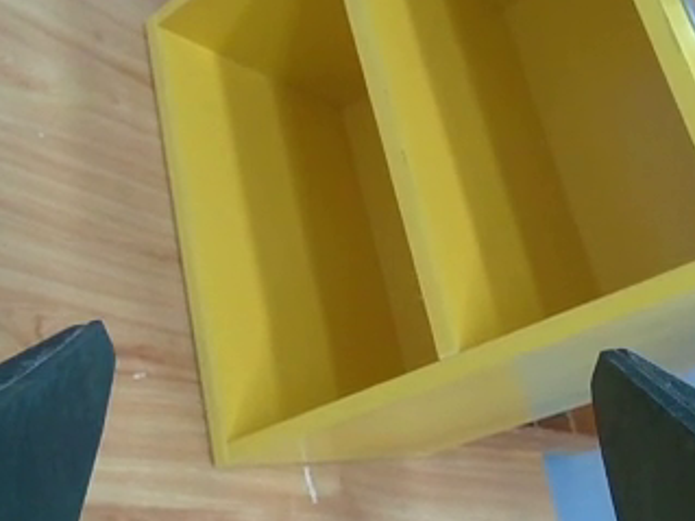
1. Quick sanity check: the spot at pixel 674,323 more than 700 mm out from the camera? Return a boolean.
false
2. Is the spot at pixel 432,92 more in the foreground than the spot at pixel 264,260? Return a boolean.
true
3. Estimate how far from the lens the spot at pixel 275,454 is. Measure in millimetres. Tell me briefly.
Maybe 541 mm.
